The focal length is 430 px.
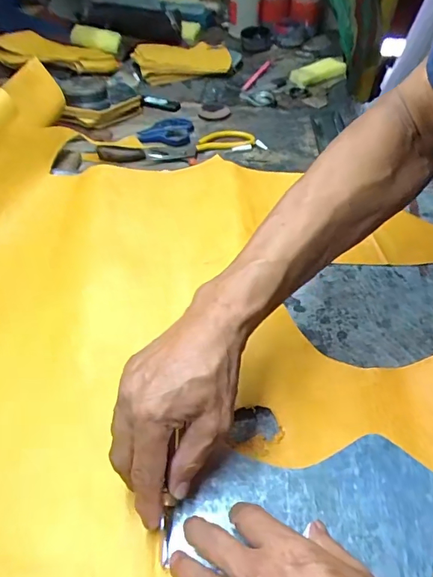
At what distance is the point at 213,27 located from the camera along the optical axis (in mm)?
1061

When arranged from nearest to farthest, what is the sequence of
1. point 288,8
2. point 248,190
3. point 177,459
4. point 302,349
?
point 177,459 < point 302,349 < point 248,190 < point 288,8

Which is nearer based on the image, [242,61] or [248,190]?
[248,190]

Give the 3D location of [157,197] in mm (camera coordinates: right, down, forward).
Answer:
(-75, -117, 555)

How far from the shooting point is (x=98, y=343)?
436 mm

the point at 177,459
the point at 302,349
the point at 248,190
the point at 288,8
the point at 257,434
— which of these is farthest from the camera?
the point at 288,8

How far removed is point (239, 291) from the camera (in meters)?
0.304

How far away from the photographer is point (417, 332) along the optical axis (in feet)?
1.379

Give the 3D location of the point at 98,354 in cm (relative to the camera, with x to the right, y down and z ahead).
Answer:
(-11.6, 6.6, 42.8)

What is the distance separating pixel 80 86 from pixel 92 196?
0.299m

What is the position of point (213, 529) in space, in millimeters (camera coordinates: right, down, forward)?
(-2, 153, 275)

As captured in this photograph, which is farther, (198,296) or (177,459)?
(198,296)

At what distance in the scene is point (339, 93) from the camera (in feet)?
2.838

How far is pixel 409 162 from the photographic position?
13.12 inches

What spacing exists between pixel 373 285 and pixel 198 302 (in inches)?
9.09

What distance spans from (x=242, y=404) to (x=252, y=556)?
135 millimetres

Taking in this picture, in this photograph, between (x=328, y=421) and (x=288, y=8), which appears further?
(x=288, y=8)

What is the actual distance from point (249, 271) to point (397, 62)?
7.195 feet

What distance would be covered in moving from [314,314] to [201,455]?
0.205 metres

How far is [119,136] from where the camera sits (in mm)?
745

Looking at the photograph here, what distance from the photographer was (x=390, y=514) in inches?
12.60

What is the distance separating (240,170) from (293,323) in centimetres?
24.8

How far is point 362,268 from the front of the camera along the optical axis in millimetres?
478
